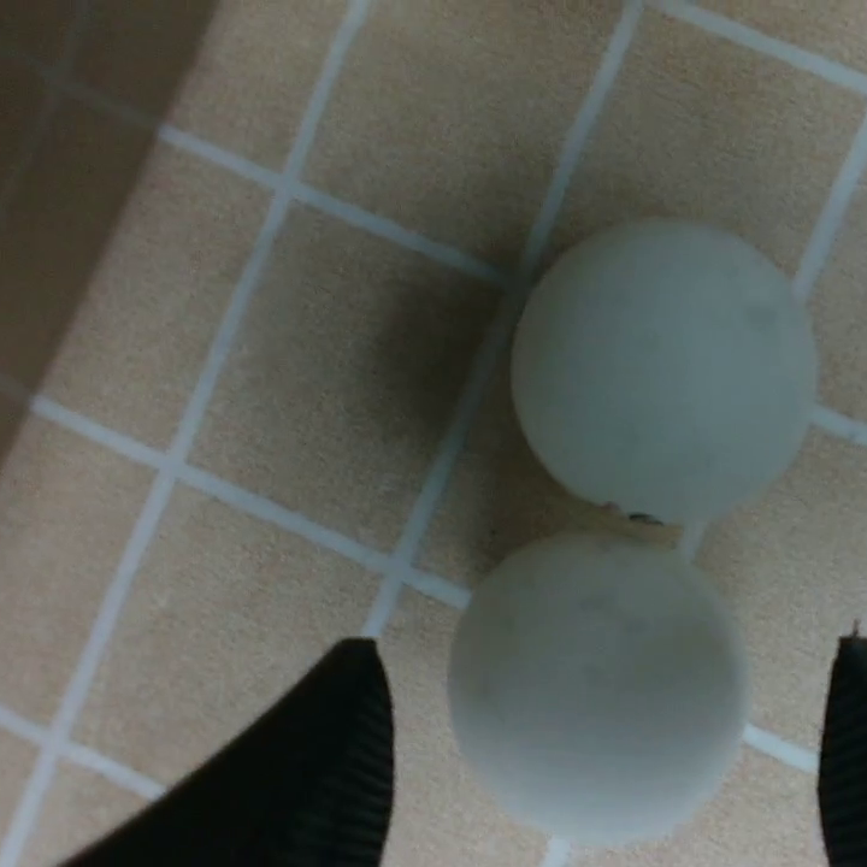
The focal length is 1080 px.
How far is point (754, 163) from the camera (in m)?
0.16
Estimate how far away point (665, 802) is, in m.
0.13
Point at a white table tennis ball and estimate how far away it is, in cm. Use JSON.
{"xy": [665, 353], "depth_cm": 12.9}
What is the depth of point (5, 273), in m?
0.17
